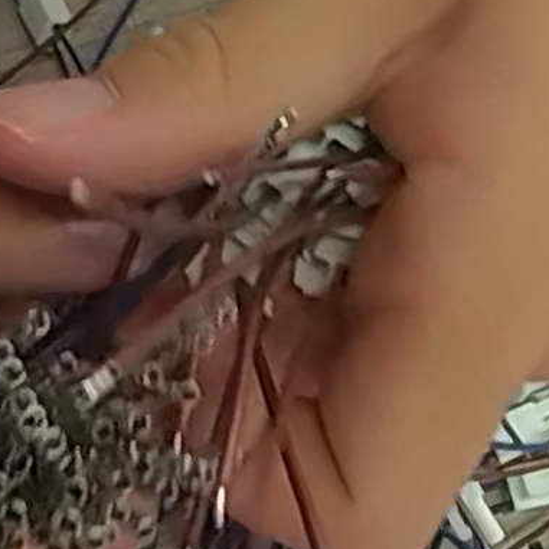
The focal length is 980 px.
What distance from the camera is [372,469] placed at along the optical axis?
116 millimetres

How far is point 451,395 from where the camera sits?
113 mm

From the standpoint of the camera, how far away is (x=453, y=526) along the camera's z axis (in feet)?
0.661

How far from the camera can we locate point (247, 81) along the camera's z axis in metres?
0.125

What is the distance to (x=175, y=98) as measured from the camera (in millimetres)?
121

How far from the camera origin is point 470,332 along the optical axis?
0.113 m

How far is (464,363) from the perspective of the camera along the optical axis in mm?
113

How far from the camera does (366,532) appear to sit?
0.118 meters

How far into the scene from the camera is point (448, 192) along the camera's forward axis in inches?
4.57
